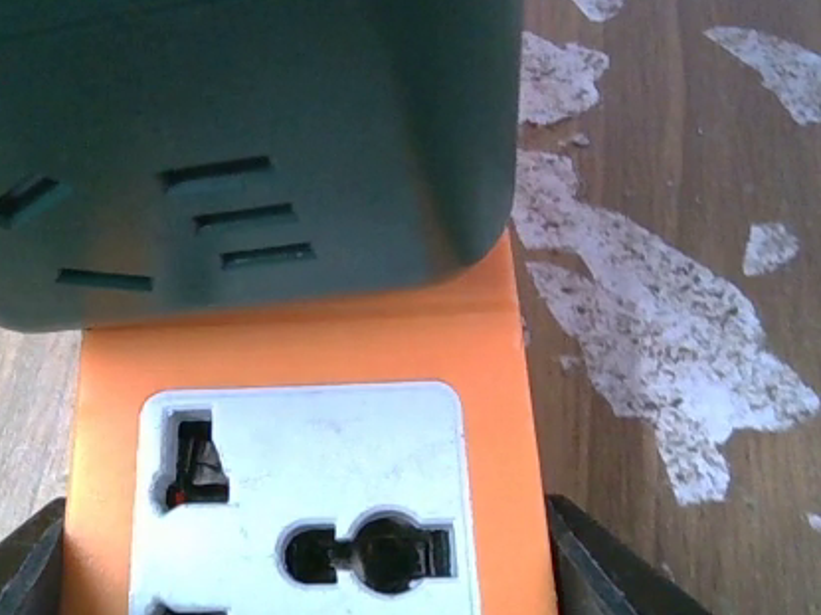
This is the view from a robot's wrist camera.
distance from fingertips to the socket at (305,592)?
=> roughly 0.024 meters
